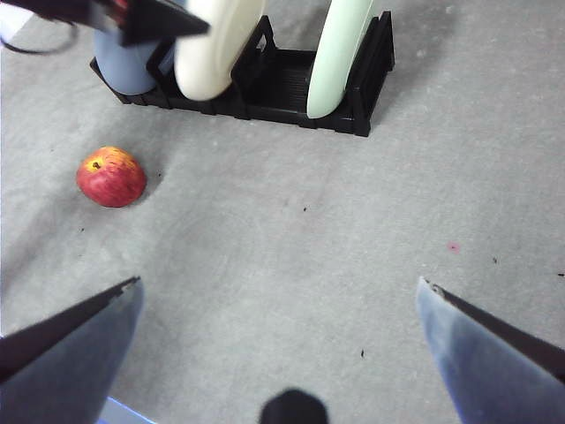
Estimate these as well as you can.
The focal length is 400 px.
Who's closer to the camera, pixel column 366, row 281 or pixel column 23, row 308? pixel column 366, row 281
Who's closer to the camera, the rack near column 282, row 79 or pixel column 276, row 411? pixel column 276, row 411
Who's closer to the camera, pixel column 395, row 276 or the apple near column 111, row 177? pixel column 395, row 276
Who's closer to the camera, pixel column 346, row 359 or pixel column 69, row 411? pixel column 69, row 411
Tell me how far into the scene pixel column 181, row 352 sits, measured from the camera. 0.408 meters
